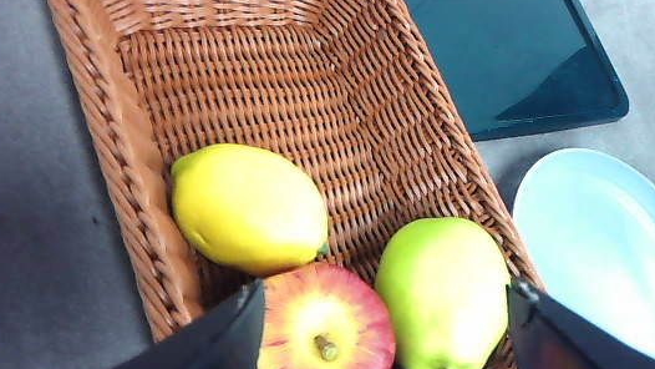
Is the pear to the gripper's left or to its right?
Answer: right
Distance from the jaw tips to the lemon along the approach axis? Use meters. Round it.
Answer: approximately 0.13 m
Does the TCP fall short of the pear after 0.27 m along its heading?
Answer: no
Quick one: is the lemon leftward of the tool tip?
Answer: yes
